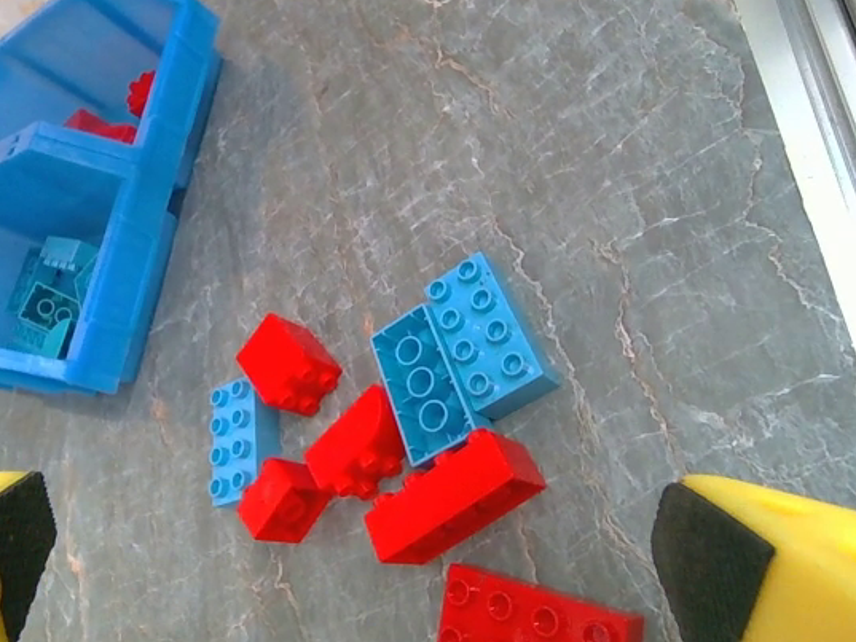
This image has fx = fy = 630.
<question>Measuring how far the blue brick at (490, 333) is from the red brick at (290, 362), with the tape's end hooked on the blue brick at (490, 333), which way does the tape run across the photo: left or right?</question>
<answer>Left.</answer>
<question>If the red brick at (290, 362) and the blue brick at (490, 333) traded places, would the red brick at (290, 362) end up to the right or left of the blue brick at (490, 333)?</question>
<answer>Right.</answer>
